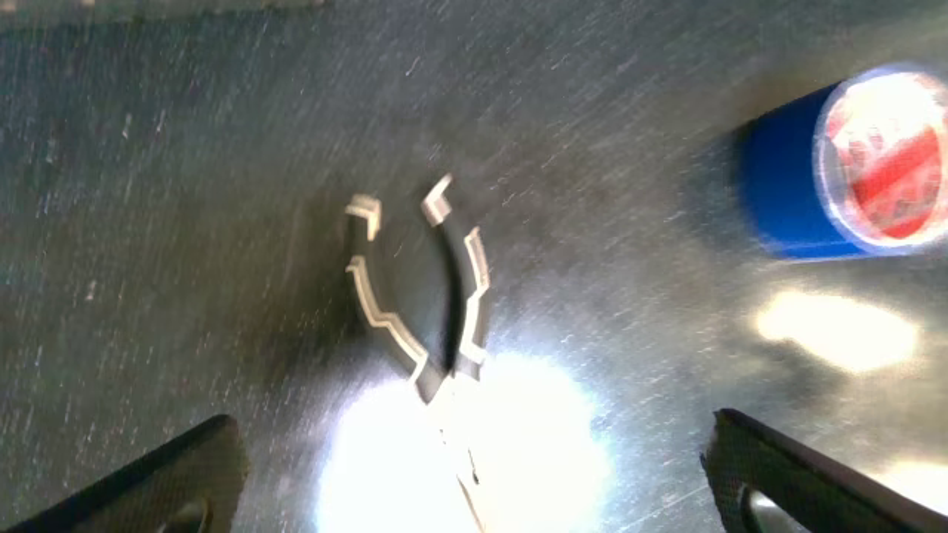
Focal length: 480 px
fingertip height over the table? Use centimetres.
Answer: The drop is 12.4 cm.
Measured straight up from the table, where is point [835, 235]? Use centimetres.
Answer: Its height is 4.1 cm.
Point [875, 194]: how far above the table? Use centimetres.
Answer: It's 1.8 cm up.
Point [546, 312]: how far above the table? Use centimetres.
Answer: It's 0.0 cm up.
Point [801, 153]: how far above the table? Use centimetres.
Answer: Its height is 3.6 cm.
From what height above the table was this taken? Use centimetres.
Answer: The camera is at 21.9 cm.
